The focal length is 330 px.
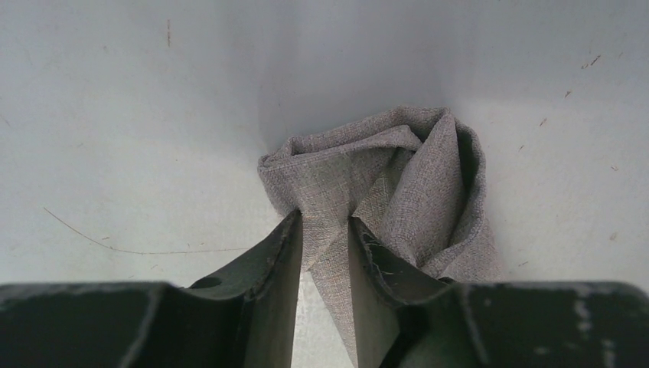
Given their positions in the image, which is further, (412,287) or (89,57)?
(89,57)

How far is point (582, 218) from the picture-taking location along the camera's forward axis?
0.626 ft

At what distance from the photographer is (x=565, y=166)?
0.562 feet

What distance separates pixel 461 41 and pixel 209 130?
11.4cm

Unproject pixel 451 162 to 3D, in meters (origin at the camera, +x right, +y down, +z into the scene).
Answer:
(0.050, -0.009, 0.130)

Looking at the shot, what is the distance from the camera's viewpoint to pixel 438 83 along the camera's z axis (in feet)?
0.47

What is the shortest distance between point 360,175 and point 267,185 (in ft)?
0.13

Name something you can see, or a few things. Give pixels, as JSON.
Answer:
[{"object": "napkin", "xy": [399, 176]}]

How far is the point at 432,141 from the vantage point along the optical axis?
0.13m

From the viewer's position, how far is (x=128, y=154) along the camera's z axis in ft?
0.49

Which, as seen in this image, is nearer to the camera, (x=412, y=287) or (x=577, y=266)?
(x=412, y=287)

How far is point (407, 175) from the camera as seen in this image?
0.12m

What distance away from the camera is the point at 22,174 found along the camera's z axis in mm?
149

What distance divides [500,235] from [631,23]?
0.12 meters

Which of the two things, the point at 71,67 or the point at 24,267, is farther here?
the point at 24,267

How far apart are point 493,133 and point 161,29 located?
151 millimetres

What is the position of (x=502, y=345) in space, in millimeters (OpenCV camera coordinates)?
(16, 15, 30)

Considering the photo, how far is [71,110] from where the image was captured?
13.7 centimetres
